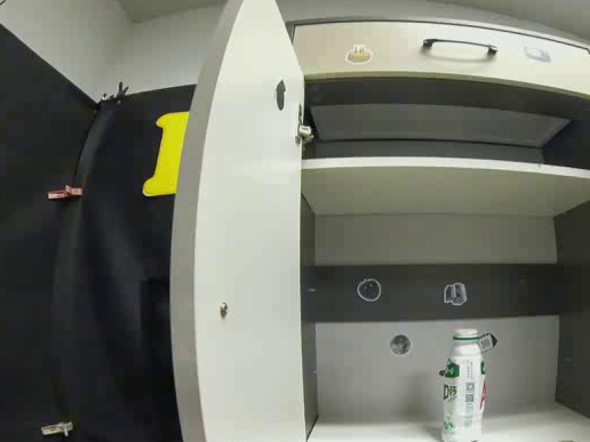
**Question:** How far is the bottle at pixel (x=464, y=388) from me, looking through this camera? A rough figure will do. Use a full sentence.
**Answer:** From where the picture was taken, the bottle at pixel (x=464, y=388) is about 44 cm away.

**Question:** The point at (x=478, y=366) closer than the point at (x=569, y=313)? (yes/no)
**Answer:** Yes.

**Question:** If I'm looking through this camera, how far away is the point at (x=119, y=111)? A rough figure will do. Use a full sentence.
**Answer:** In this image, the depth of the point at (x=119, y=111) is roughly 112 cm.

**Question:** What distance is the point at (x=100, y=336) from the camera at? A rough figure will do. Use a full sentence.
**Answer:** The point at (x=100, y=336) appears at a camera distance of 85 cm.

**Question:** the depth at the point at (x=168, y=338)? A rough figure will do. Use a full sentence.
**Answer:** The camera is separated from the point at (x=168, y=338) by 87 cm.

**Question:** Can you tell how far the point at (x=401, y=129) is from the camera? A rough figure will do. Use a full sentence.
**Answer:** The point at (x=401, y=129) has a depth from the camera of 71 cm.

